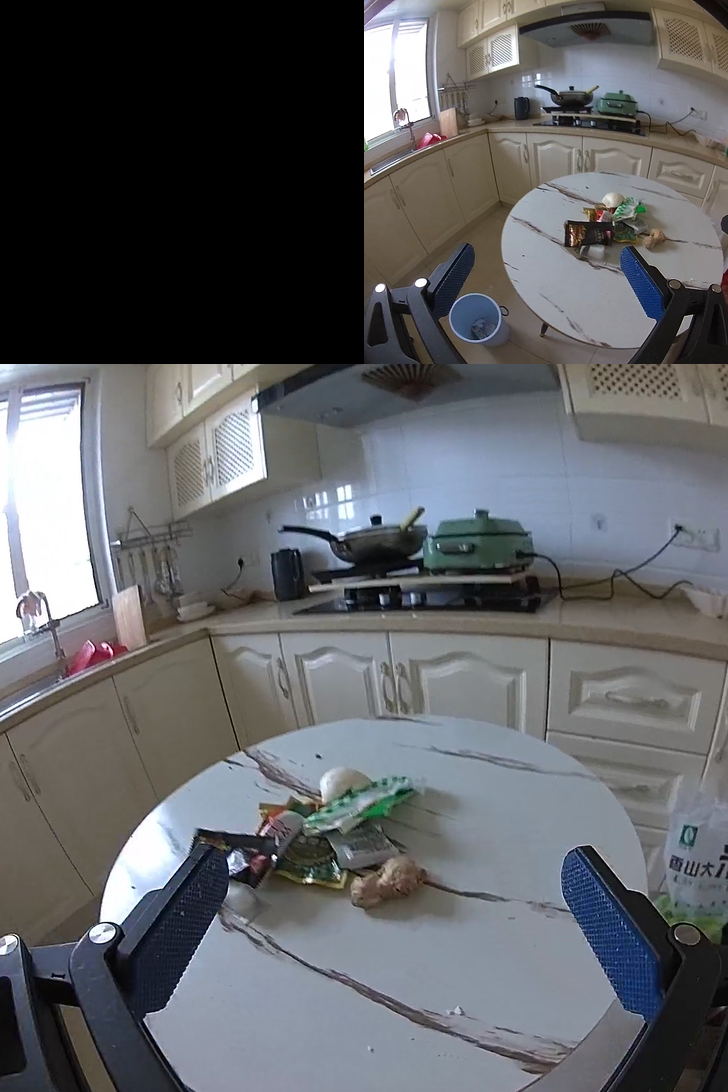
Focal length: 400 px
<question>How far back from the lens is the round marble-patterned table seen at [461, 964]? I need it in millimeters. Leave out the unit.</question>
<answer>248</answer>
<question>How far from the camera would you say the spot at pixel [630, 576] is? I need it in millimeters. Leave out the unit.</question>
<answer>1044</answer>
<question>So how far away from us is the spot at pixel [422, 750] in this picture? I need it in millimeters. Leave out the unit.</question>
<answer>544</answer>
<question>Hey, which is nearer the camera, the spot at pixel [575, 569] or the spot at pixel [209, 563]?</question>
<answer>spot at pixel [575, 569]</answer>
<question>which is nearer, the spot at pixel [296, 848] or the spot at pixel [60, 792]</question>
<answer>spot at pixel [296, 848]</answer>
